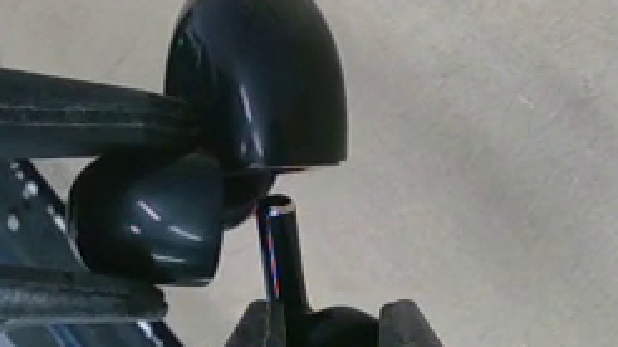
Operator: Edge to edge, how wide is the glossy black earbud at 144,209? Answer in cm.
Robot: 2.2
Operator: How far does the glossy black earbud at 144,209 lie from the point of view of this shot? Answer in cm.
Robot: 13.4
